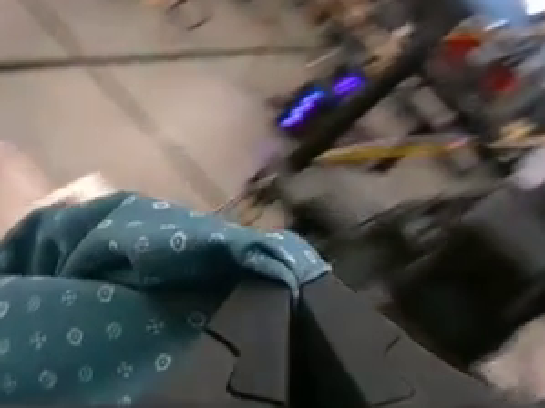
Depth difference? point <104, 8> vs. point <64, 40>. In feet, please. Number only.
2.0
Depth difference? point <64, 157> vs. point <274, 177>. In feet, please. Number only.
3.8
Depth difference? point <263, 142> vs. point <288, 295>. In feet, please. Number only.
12.6
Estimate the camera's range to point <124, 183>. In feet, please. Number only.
8.5
